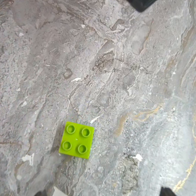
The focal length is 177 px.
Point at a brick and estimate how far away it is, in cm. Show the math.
Position in the image: (77, 139)
Edge pixels: (62, 137), (92, 143)
Apparent size = √((92 − 62)² + (143 − 137)²) = 31 px
Actual size ≈ 3.3 cm
Depth = focal length × actual size / apparent size = 177 × 3.3 / 31 = 18.8 cm
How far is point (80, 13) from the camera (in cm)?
26.4
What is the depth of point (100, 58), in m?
0.242
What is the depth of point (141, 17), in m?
0.272
